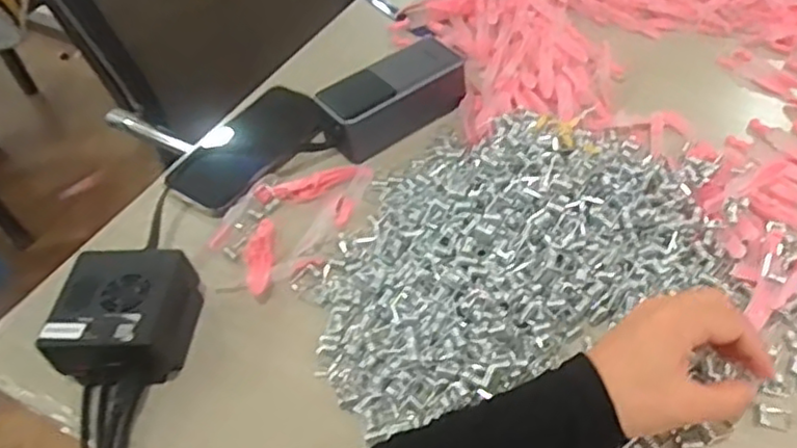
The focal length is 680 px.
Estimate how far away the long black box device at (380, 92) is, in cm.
60.0
